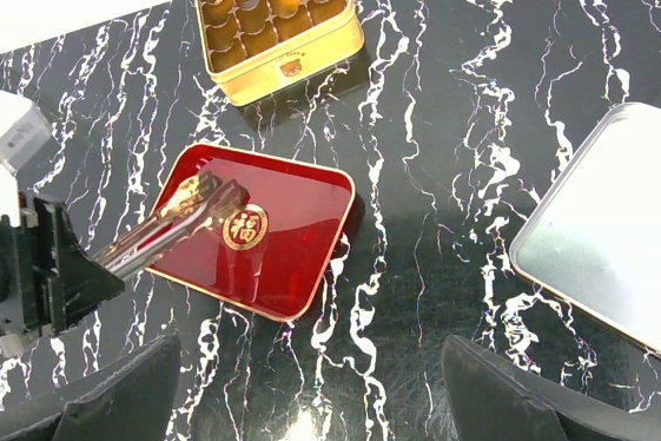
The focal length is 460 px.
State the distance between the gripper fingertips and the glossy red tray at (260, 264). Answer in inches. No need to be exact. roughly 14 inches
Under 30 inches from my fingertips to the gold emblem at (245, 226)? True or false? true
